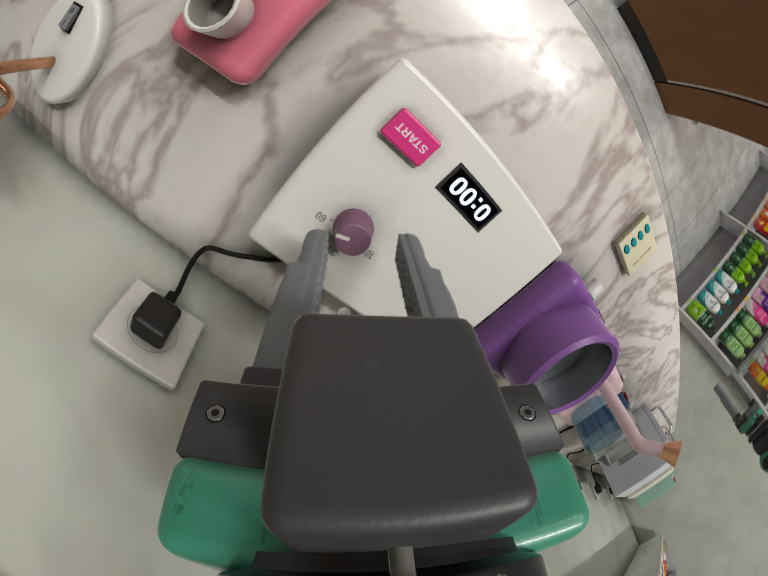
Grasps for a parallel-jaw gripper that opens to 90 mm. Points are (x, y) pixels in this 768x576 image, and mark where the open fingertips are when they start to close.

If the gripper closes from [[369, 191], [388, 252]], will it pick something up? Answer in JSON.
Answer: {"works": false, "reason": "slips"}

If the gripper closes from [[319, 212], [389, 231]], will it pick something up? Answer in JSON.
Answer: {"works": true}

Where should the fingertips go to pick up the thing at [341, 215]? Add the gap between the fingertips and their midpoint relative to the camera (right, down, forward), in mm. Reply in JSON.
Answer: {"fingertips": [[320, 227], [387, 227]], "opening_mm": 45, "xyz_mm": [-20, -40, 202]}

